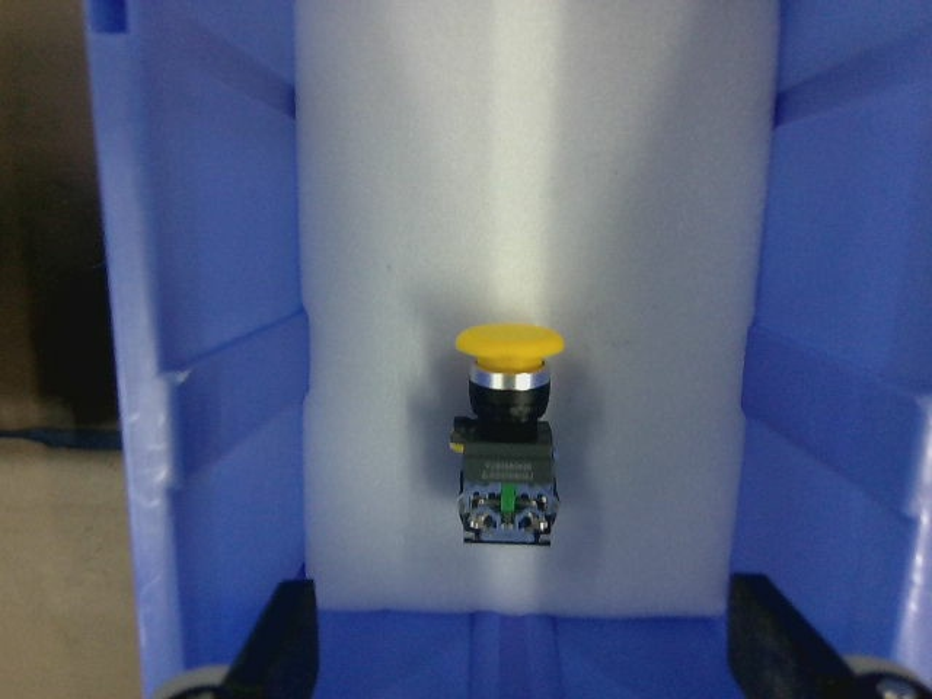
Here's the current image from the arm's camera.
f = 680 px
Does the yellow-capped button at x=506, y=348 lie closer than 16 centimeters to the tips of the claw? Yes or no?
Yes
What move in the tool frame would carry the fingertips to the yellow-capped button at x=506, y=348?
Right 0.1 centimeters, up 4.9 centimeters, forward 8.2 centimeters
